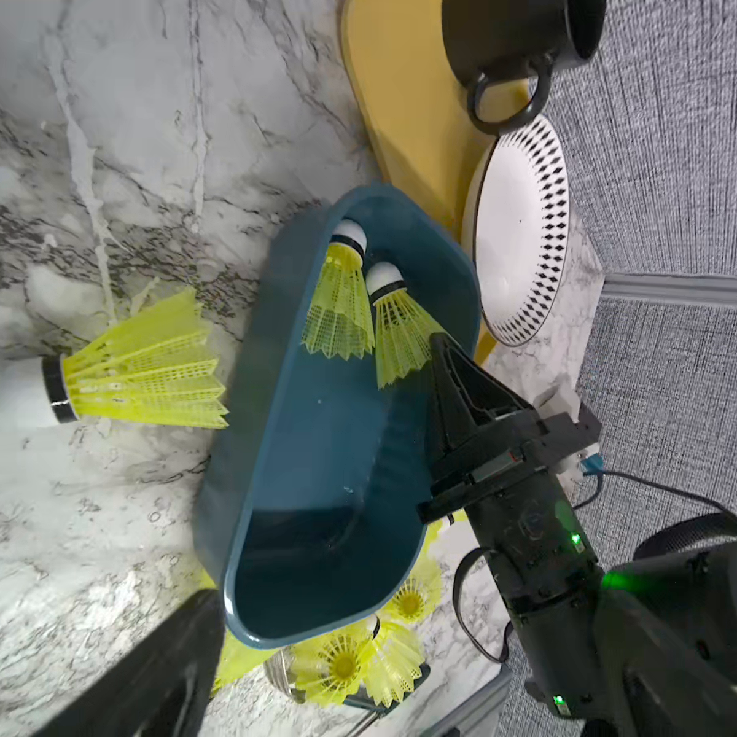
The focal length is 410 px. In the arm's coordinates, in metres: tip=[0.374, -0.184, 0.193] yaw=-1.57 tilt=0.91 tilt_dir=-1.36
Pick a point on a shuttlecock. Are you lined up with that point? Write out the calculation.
Shuttlecock: at (139, 373)
Going straight down, the gripper lands at: (118, 415)
Gap right in the image ~ -0.001 m
Gap up in the image ~ 0.028 m
Image right, in the arm's axes = (cos(yaw), sin(yaw)) = (cos(-1.57), sin(-1.57)) = (0.001, -1.000)
Image up, in the arm's axes = (-sin(yaw), cos(yaw)) = (1.000, 0.001)
Move = gap right * image right + gap up * image up = -0.001 * (0.001, -1.000) + 0.028 * (1.000, 0.001) = (0.028, 0.001) m
Target = tip + move = (0.374, -0.184) + (0.028, 0.001) = (0.402, -0.183) m
Distance to move = sqrt(0.028**2 + 0.001**2) = 0.028 m
Lined up (within 0.02 m)? 0.028 >= 0.02, so no
